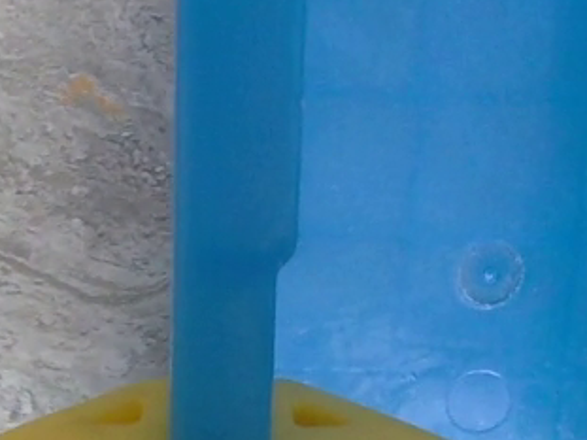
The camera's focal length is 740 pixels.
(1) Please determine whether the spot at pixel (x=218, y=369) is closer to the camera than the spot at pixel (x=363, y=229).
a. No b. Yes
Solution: b
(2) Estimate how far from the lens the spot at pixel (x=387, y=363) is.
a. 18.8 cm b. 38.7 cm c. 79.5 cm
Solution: a
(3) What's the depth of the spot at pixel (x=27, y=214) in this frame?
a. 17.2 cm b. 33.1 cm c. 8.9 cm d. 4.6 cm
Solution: a
